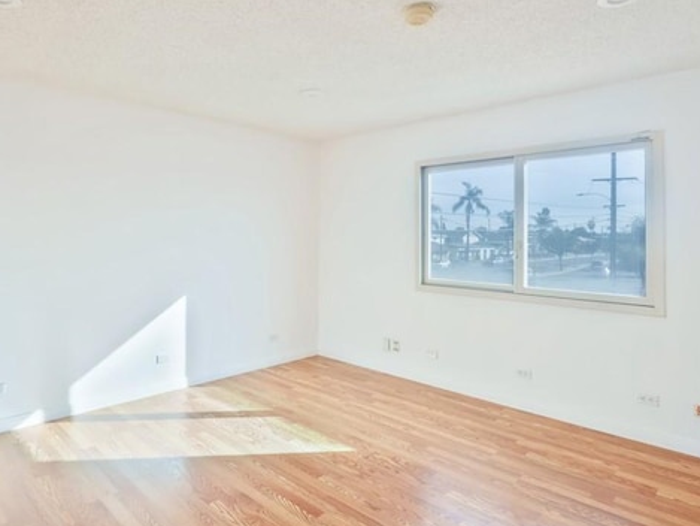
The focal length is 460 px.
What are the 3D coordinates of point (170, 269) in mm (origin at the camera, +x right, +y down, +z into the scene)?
(-1656, 62, 4222)

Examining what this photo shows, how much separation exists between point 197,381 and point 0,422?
1.58m

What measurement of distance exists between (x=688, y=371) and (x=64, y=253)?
4.58 meters

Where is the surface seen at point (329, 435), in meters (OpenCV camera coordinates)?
(-0.16, 1.25, 3.37)

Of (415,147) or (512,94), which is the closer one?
(512,94)

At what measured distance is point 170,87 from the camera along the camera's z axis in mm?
3411

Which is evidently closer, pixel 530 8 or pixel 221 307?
pixel 530 8

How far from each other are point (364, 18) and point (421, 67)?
816mm

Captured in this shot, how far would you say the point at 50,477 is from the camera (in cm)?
268

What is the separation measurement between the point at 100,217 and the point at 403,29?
9.16ft

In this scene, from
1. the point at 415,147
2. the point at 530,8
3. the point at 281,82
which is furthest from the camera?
the point at 415,147

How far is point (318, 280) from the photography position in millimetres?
5614

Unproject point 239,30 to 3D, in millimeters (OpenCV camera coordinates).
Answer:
(-598, -1251, 2465)

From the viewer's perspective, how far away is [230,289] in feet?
15.5

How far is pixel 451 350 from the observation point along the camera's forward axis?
4411 mm

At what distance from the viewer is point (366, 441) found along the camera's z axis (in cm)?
328

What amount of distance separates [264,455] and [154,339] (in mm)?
1719

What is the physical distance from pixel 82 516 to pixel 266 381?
2.32m

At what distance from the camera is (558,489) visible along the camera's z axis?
2.70m

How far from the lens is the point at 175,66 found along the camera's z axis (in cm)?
298

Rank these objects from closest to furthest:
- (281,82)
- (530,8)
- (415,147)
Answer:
1. (530,8)
2. (281,82)
3. (415,147)

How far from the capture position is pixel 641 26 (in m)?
2.49

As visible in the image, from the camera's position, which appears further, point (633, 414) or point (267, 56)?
point (633, 414)
